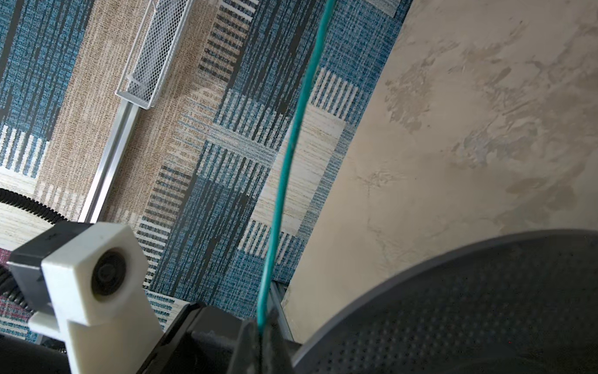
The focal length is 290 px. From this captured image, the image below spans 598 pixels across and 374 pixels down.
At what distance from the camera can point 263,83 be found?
55.9 cm

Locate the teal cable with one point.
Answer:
(301, 109)

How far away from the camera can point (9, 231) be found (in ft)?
1.578

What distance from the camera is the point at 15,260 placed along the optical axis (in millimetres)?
101

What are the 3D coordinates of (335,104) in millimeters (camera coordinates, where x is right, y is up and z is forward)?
(71, 160, 612)

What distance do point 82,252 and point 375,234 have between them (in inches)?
14.48

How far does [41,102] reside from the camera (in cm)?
44.7

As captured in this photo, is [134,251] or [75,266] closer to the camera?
[75,266]

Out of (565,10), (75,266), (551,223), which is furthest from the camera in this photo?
(565,10)

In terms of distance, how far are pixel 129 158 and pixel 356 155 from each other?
419 mm

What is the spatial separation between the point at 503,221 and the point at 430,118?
16.1cm

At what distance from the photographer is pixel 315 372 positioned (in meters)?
0.129

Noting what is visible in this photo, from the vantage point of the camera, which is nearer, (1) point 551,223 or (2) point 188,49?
(1) point 551,223

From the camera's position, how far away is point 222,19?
508 millimetres

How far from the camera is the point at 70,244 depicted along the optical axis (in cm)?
10.7

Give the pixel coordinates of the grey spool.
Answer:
(502, 319)

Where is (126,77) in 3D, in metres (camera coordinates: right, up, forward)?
(-0.306, 0.182, 0.475)

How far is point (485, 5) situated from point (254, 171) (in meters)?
0.423

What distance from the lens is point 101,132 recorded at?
1.611 feet
